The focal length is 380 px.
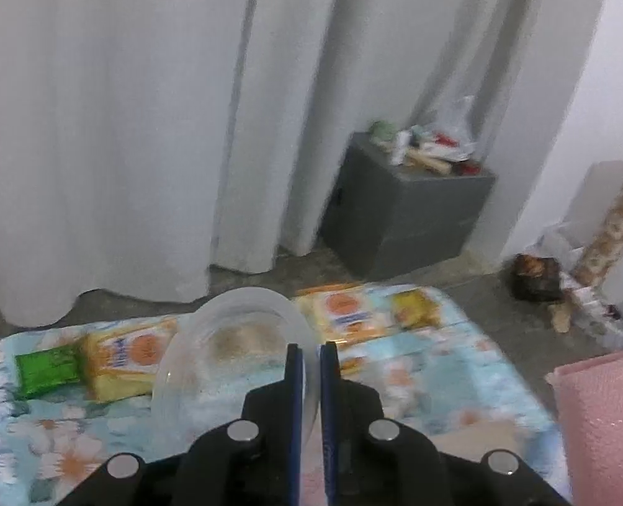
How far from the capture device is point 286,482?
0.211 ft

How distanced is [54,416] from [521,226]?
167.4 centimetres

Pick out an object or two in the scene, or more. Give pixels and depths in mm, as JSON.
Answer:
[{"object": "white curtain", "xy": [87, 64], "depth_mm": 643}, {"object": "floral cloth", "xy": [69, 442], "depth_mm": 245}]

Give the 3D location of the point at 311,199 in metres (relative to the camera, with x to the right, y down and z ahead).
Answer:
(0.001, -0.171, 1.213)

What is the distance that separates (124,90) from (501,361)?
87.5 cm

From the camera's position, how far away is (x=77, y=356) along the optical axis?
0.313 meters

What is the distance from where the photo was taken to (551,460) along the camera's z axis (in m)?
0.287

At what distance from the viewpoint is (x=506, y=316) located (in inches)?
51.54

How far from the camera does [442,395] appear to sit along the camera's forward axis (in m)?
0.374

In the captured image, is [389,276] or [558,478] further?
[389,276]

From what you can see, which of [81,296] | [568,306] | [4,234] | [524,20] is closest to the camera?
[4,234]

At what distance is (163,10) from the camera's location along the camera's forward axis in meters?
0.647

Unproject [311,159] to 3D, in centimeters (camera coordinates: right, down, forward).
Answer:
(0.1, -28.2, 112.6)

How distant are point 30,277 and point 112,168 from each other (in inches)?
14.75

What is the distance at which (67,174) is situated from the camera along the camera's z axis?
763 millimetres

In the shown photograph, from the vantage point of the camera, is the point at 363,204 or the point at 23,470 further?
the point at 363,204

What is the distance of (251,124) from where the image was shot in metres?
0.964

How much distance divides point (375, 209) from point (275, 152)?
369 millimetres
